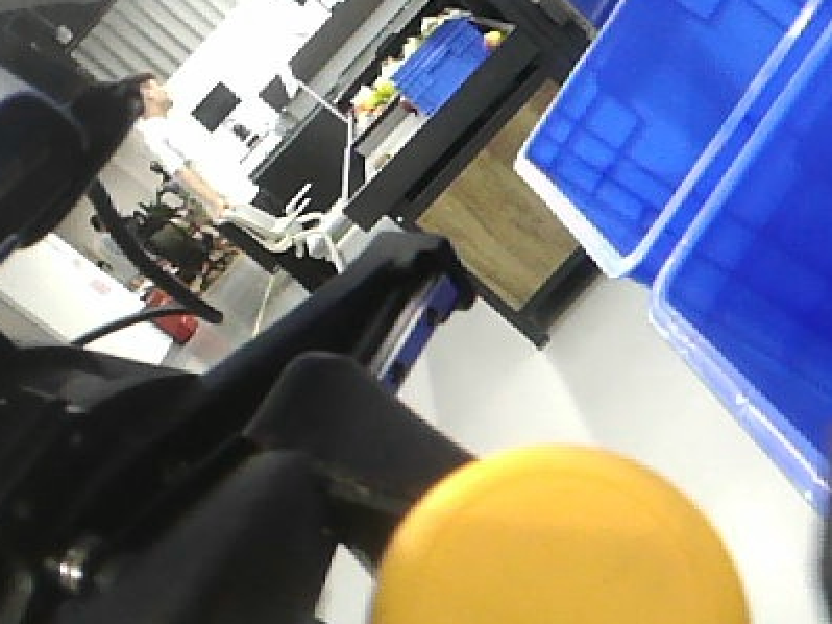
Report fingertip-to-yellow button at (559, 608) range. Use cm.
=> 1.6 cm
